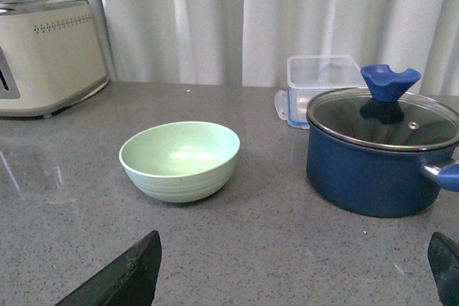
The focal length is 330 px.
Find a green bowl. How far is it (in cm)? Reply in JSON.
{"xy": [178, 162], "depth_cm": 41.6}
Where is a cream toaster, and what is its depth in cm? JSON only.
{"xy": [53, 68], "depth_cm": 56.1}
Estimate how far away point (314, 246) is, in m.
0.306
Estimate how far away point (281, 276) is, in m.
0.275
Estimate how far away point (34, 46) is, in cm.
52.0
